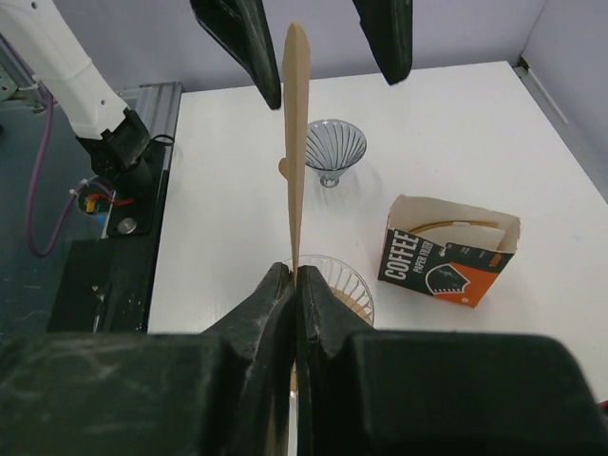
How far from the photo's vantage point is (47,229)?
0.599m

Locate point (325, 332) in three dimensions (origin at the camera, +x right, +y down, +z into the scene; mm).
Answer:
(5, 23, 80)

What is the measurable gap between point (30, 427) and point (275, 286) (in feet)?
0.283

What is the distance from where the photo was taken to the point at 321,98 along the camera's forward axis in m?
0.751

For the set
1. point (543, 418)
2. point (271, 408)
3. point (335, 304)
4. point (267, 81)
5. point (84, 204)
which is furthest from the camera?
point (84, 204)

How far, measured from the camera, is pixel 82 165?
2.221ft

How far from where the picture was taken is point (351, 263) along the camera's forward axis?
538 millimetres

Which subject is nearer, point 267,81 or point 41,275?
point 267,81

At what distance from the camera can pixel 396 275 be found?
0.495m

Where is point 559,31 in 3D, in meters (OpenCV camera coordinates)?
(0.485, -0.364, 0.695)

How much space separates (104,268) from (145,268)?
0.063 m

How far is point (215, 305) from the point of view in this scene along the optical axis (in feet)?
1.680

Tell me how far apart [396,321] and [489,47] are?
2.128 feet

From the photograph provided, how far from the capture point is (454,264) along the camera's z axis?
0.428m

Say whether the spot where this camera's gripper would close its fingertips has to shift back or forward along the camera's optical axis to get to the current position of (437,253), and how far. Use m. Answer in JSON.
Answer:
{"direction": "forward", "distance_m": 0.272}

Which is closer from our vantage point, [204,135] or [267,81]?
[267,81]

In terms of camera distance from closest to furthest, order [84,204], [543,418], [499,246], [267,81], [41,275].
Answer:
[543,418]
[267,81]
[499,246]
[41,275]
[84,204]

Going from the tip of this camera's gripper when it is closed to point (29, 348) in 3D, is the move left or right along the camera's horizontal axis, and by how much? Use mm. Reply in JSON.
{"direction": "left", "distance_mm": 21}

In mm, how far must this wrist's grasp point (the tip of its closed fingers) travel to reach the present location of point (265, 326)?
67

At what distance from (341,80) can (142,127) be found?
42.7 centimetres

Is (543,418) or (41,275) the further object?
(41,275)

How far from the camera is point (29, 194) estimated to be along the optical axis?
62.7 cm

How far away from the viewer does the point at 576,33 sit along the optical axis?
657 millimetres

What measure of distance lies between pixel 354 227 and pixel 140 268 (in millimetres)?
326

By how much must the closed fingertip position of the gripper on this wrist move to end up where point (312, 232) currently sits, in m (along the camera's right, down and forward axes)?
(0.018, -0.008, 0.422)

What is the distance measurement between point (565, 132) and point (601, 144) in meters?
0.063

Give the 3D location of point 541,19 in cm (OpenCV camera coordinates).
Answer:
(47.8, -40.9, 73.4)
